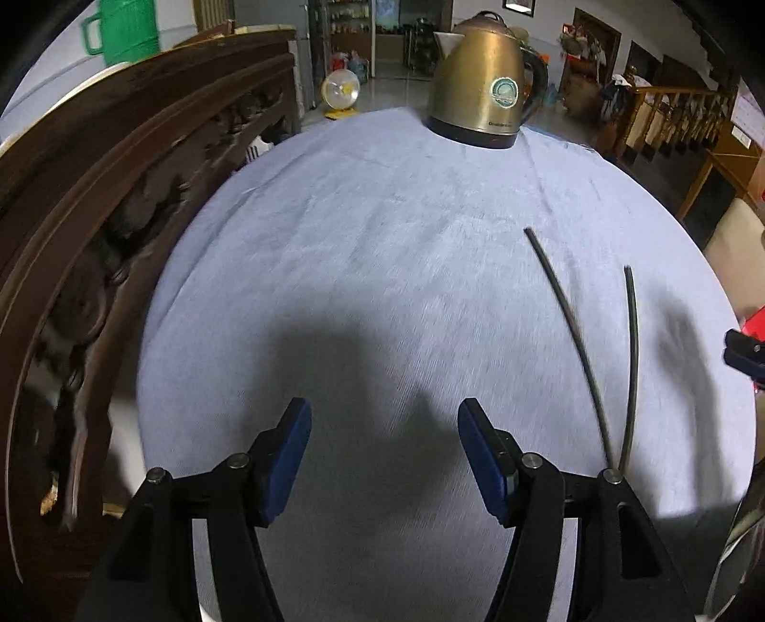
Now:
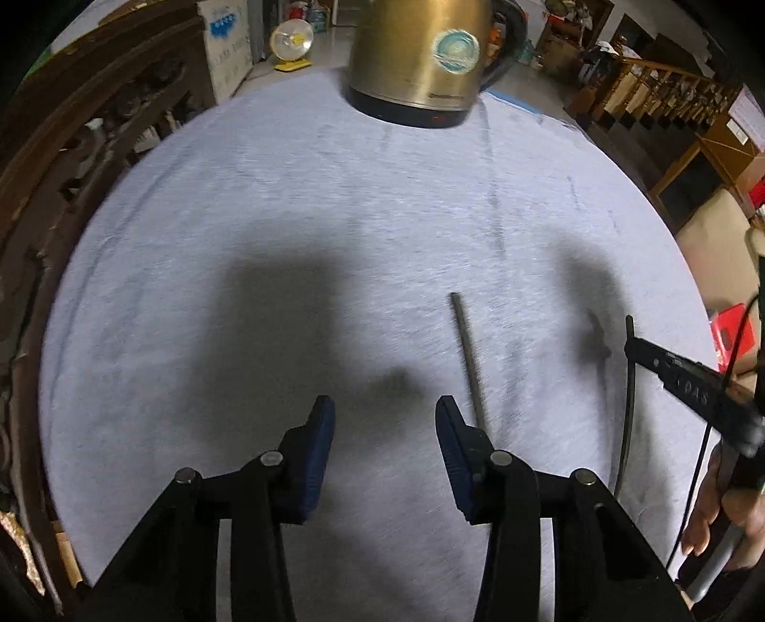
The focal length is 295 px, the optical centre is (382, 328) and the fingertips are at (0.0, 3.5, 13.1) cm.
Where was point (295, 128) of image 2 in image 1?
[396, 144]
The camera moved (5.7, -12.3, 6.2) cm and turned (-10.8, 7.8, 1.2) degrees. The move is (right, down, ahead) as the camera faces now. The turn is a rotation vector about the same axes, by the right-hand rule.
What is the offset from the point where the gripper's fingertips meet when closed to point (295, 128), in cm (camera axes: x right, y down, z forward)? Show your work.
Match in image 1: (396, 144)
Lens distortion: too large to triangulate
Depth ≈ 22.8 cm
Right of the camera ≈ -8.4 cm
Down from the camera ≈ -19.4 cm
From the fingertips = (right, down, depth) - fingertips = (-8.4, -19.4, 22.8) - (0.0, 3.5, 13.1) = (-8.4, -22.9, 9.7) cm
If I closed now, would that point be between the fingertips? no
